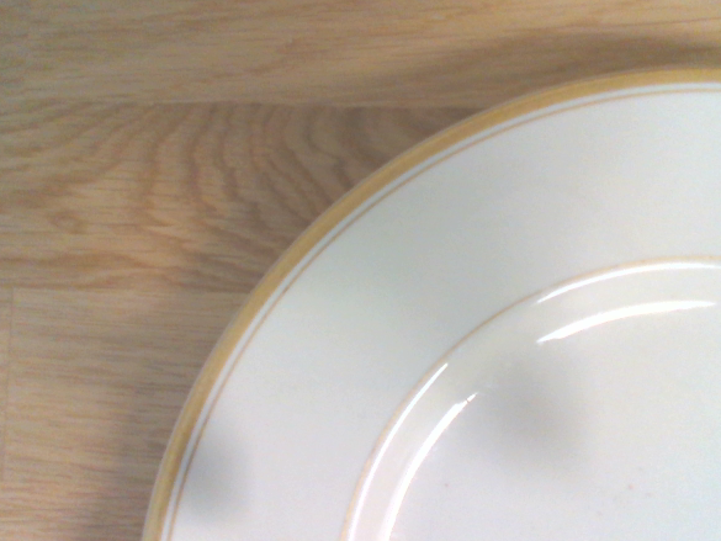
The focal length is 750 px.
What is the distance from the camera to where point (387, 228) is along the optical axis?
158 millimetres

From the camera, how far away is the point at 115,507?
0.179 meters

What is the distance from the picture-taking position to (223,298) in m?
0.180

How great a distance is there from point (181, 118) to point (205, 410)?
0.071 meters

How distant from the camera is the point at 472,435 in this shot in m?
0.172

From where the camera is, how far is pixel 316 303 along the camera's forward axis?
15.8 cm

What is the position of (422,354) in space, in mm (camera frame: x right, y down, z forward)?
(14, 19, 165)

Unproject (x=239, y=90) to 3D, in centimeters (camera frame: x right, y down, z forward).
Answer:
(-2.9, -4.4, 18.1)

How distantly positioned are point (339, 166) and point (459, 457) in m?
0.074

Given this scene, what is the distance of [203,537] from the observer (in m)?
0.158

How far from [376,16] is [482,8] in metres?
0.026

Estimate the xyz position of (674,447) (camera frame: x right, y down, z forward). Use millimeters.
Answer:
(71, 40, 172)

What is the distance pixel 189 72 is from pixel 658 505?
0.149 meters

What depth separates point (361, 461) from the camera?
0.164 metres

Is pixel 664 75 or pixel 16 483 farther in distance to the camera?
pixel 16 483

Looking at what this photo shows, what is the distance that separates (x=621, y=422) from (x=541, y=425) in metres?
0.018

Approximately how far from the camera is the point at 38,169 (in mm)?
182

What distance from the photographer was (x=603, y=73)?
0.180 metres

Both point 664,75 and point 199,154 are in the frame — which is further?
point 199,154

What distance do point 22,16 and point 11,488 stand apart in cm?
11.4
